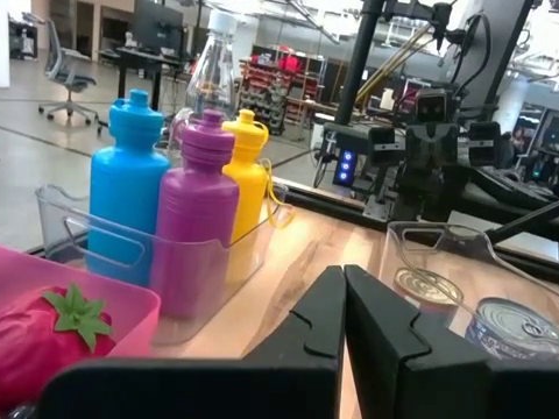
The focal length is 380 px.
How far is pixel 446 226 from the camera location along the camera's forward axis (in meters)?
0.738

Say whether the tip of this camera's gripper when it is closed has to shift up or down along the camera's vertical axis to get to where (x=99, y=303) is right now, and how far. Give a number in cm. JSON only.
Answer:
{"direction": "down", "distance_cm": 3.9}

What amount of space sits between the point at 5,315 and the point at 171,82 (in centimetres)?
508.3

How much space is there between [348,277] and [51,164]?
3.869m

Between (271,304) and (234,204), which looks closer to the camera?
(234,204)

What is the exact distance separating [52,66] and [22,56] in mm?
1367

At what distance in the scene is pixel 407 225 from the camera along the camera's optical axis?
28.66 inches

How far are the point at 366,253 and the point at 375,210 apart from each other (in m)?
0.190

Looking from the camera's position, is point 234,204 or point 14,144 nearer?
point 234,204

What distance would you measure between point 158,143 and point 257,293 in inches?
7.76

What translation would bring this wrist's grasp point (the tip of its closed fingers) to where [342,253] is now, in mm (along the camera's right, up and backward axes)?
(83, -50, -489)

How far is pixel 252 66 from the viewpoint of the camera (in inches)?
205.62

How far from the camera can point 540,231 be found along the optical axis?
802mm

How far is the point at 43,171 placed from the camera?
3219 millimetres

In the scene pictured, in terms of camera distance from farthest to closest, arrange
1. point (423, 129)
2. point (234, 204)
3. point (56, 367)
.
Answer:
1. point (423, 129)
2. point (234, 204)
3. point (56, 367)

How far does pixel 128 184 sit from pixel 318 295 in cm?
31.3

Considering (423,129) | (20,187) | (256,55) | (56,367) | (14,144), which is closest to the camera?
(56,367)

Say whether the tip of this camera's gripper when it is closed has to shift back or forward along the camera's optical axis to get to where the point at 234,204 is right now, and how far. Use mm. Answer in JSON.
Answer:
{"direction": "forward", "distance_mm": 252}

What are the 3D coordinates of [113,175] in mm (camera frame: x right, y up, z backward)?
(-150, 31, -355)

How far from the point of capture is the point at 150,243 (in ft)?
1.014

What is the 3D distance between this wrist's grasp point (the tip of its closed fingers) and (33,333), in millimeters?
188

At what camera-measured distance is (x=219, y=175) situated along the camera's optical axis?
0.353 metres

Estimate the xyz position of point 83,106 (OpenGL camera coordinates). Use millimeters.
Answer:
(-2523, 1331, -5070)

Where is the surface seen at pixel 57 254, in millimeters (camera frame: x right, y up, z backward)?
(-207, -42, -369)

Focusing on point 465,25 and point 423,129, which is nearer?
point 423,129

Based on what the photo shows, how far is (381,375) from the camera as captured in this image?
6.8 centimetres

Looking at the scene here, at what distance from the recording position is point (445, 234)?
0.720 meters
